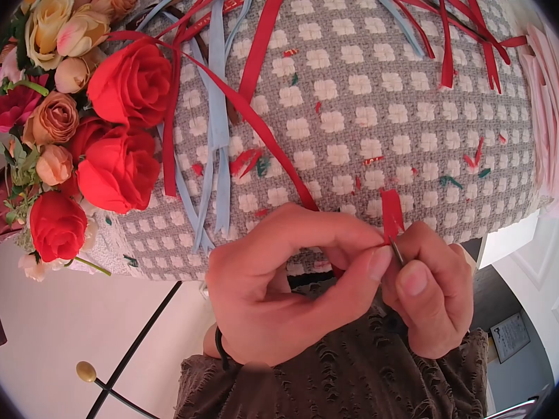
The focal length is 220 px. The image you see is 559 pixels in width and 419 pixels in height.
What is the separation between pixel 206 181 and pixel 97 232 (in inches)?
7.37

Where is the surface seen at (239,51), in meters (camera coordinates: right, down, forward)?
(-0.024, -0.095, 0.102)

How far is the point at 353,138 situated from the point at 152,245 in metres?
0.188

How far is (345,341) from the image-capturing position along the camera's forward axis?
0.227 metres

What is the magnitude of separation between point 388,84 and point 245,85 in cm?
8.4

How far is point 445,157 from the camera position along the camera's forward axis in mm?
108

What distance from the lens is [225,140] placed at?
0.121 meters

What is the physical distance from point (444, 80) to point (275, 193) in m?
0.135

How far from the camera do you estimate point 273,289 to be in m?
0.138

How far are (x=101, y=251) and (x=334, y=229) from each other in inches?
11.18

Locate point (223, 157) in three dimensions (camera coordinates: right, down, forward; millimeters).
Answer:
(-34, -32, 126)

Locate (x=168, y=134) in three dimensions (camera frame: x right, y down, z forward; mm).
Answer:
(-73, -49, 123)

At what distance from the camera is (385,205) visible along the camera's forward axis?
0.080 meters

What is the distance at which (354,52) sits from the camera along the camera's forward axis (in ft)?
0.307

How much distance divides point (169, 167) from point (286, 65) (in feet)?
0.329

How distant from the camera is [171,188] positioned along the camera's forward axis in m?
0.138

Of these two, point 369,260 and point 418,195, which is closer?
point 369,260

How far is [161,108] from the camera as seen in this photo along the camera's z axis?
0.110m

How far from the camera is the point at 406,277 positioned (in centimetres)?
8.4
